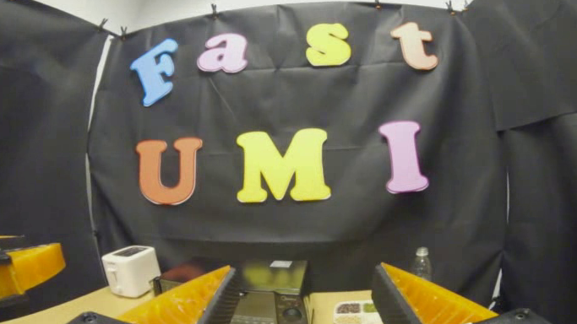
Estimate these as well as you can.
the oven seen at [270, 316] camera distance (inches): 18.6
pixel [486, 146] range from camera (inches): 35.2
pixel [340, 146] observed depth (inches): 39.5
